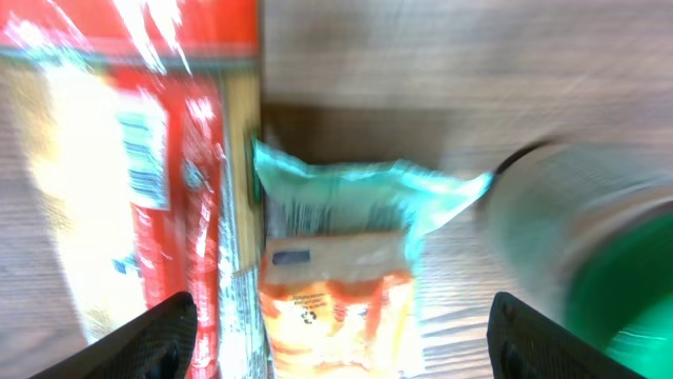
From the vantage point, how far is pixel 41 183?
0.404 ft

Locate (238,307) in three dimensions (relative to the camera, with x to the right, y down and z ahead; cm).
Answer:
(-4.3, 5.1, 14.8)

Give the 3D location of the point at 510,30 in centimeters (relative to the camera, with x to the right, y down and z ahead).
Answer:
(6.6, -6.1, 12.9)

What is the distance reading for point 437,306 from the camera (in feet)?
0.607

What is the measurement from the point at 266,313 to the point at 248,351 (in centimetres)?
6.7

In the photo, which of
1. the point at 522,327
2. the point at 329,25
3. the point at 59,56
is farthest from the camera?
the point at 329,25

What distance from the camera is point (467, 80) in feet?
0.447

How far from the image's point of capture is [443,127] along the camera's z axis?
14.4cm

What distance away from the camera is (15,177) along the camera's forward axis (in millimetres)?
151

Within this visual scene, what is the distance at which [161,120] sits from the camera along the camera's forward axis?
0.100m

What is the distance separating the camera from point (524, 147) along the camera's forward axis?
14.8 cm

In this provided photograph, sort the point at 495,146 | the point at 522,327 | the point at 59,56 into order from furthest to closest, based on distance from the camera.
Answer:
the point at 495,146
the point at 59,56
the point at 522,327

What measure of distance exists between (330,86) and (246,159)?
44 mm

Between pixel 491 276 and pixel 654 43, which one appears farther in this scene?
pixel 491 276

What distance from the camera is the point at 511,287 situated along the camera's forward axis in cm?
18.1

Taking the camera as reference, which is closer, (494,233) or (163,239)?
(163,239)

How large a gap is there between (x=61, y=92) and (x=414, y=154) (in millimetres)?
127

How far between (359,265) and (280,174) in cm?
4.4

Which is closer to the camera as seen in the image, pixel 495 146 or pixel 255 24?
pixel 255 24

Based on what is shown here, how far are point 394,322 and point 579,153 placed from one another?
0.101 m

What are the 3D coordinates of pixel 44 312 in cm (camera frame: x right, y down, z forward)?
(-15.8, 6.6, 18.3)

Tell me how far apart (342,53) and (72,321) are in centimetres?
20.1

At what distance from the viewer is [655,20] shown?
0.128 metres
